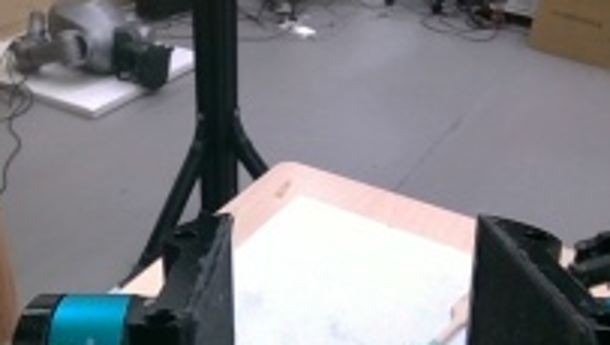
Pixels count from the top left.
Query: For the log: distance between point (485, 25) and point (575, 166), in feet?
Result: 4.9 ft
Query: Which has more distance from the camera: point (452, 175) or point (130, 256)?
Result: Point (452, 175)
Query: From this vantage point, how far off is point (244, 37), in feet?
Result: 10.5 ft
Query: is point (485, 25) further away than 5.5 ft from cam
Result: Yes
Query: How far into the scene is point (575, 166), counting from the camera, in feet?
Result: 7.5 ft
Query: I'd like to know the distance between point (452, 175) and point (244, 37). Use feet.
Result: 4.7 ft
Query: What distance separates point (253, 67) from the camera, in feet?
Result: 9.5 ft
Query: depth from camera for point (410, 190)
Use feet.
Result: 6.8 ft
